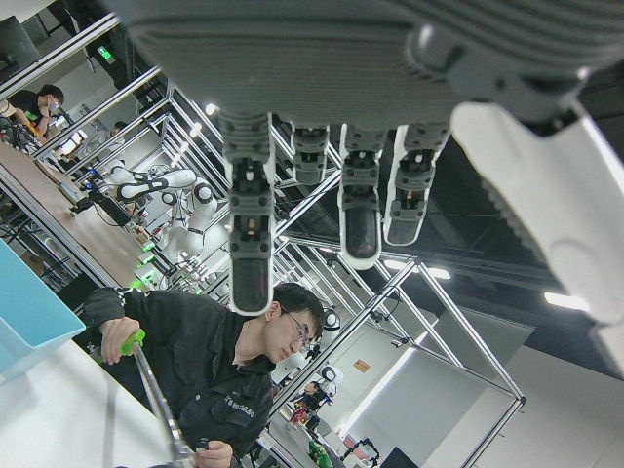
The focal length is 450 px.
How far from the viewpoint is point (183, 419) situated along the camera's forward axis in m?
1.25

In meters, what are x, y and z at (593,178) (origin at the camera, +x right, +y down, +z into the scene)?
(0.048, -0.009, 0.078)

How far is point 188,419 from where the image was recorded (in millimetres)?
1256

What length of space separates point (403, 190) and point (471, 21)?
131 mm

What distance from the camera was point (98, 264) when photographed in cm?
186.3

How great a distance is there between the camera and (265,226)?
0.17 meters

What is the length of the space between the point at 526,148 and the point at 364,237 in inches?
4.77

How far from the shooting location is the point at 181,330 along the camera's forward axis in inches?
51.64

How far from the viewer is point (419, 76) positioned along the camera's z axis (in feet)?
0.29

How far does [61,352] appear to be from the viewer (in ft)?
2.79

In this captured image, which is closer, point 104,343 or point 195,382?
point 104,343

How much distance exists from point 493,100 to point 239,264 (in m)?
0.12

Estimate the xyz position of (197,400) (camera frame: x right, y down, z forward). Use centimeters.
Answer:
(-33.1, 48.0, 128.5)

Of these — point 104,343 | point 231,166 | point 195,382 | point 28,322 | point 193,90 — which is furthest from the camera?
point 195,382

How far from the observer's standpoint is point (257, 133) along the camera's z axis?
0.15 m

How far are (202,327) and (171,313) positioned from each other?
0.10m

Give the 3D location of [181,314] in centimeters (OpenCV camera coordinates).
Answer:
(-39.0, 24.4, 133.6)

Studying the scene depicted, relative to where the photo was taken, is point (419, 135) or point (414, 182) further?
point (414, 182)

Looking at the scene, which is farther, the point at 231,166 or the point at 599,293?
the point at 231,166

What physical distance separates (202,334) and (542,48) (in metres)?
1.36

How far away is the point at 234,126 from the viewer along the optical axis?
0.14 m

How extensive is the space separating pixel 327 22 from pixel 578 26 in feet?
0.13

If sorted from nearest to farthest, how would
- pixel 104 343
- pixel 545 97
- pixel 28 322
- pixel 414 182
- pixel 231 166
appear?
1. pixel 545 97
2. pixel 231 166
3. pixel 414 182
4. pixel 28 322
5. pixel 104 343
